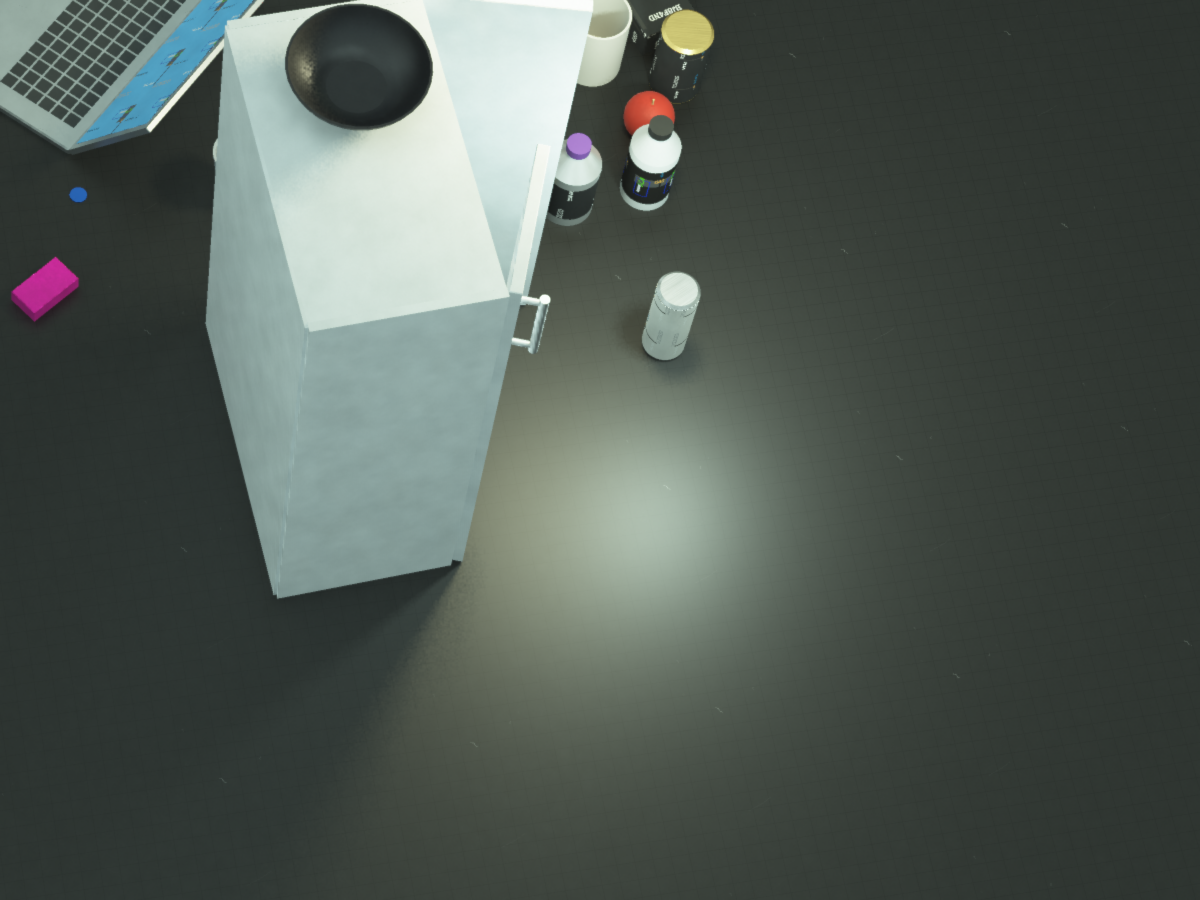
Q1. Determine whether pixel 376,410 or pixel 672,82 is closer to the camera.
A1. pixel 376,410

Q2. Please tell me the depth of the bottle at 650,164 as seen from the camera. Use m. Number only.
A2. 4.36

Q3. Could you estimate how far the can at 671,315 is from the camera? Use m. Number only.
A3. 4.26

Q4. So how far away from us is pixel 387,600 in this picture? Use m. Number only.
A4. 4.17

Q5. i need the depth for pixel 609,650
Use m. Number only.
A5. 4.18

Q6. what is distance of pixel 719,661 to the camera
Use m. Number only.
A6. 4.19

Q7. How much distance lies between pixel 719,661 and the bottle at 650,164, point to point? Use m. Number only.
A7. 0.62

Q8. does pixel 302,550 exceed 3 meters in distance from the camera
(Y/N)
A8. Y

